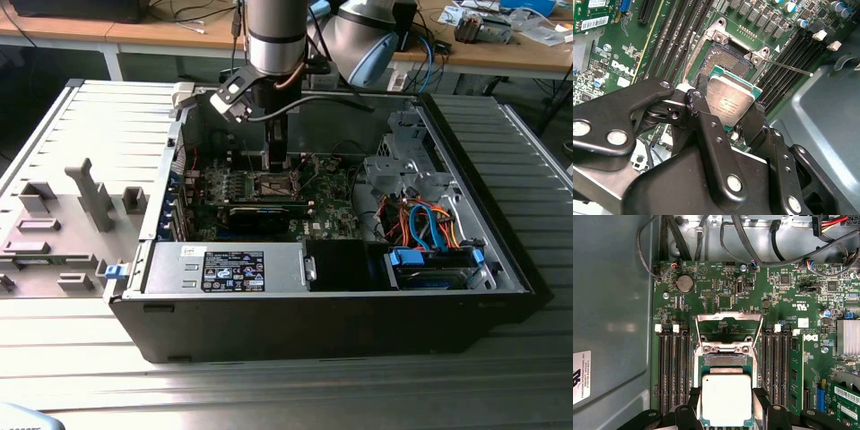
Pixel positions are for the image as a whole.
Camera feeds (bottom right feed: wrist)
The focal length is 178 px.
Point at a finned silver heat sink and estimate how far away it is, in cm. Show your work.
Location: (847, 337)
Endpoints: (848, 320), (848, 355)
Size in the image = 355 - 320 = 35 px
Physical size: about 4.1 cm
Depth = focal length * physical size / size in the image = 178 * 4.1 / 35 = 20.9 cm
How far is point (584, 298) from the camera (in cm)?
10.9
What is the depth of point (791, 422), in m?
0.100
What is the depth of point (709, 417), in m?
0.145
